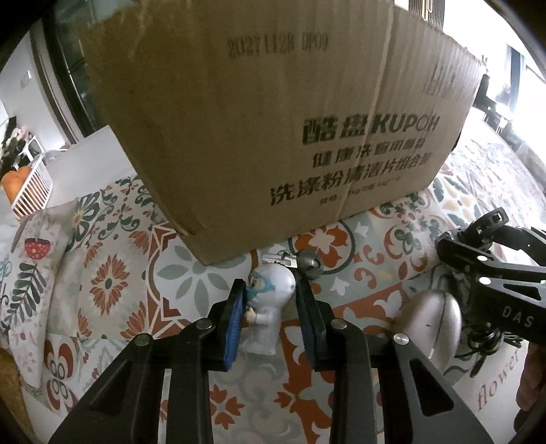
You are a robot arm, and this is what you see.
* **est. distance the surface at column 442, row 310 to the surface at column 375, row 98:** 4.8 in.
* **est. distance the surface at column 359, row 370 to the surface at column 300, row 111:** 3.5 in.
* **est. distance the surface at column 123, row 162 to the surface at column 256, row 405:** 12.8 in.
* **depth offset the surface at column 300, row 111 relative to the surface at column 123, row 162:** -6.7 in.
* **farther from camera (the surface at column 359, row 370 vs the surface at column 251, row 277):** The surface at column 251, row 277.
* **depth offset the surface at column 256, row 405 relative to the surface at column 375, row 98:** 1.0 in.
